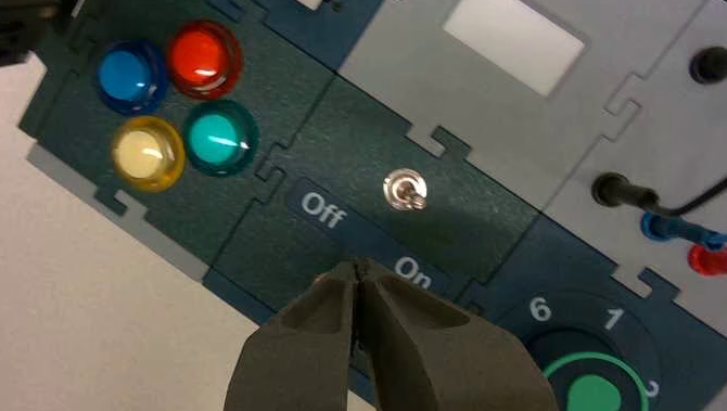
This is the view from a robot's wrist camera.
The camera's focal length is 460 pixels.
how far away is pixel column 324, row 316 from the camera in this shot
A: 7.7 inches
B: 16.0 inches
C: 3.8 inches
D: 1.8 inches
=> C
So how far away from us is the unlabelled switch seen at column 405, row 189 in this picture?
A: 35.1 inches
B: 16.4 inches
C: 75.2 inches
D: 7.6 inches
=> D
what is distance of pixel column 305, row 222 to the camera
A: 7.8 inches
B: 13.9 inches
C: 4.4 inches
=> A
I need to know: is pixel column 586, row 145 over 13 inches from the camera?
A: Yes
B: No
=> B
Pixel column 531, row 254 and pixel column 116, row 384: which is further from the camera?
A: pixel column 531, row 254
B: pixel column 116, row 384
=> B
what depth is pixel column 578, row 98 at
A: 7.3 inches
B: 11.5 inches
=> A
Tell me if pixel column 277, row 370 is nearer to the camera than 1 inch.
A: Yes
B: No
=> B
